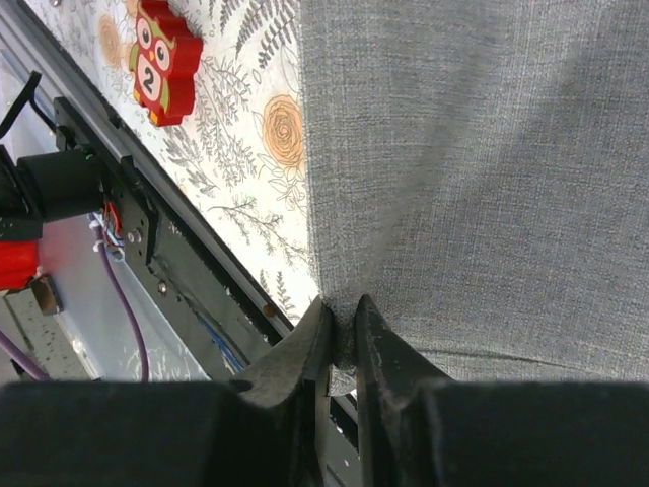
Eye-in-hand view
What's the camera-distance offset of the grey cloth located at 542,183 beyond the spot at pixel 377,379? 7.5 centimeters.
Are the camera and the spot at pixel 358,189 separated by more than 20 centimeters? Write 1 for yes and 0 for no. 0
Find the distance between the spot at pixel 232,151 and the camera. 28.8 centimeters.
What distance is the spot at pixel 121,147 from the camera at? 41.0 centimeters.
